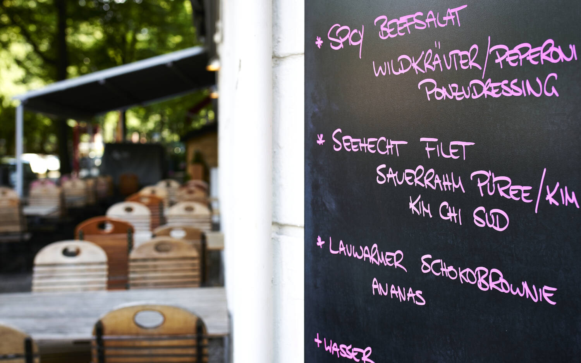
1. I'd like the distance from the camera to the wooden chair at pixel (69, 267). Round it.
3.8 m.
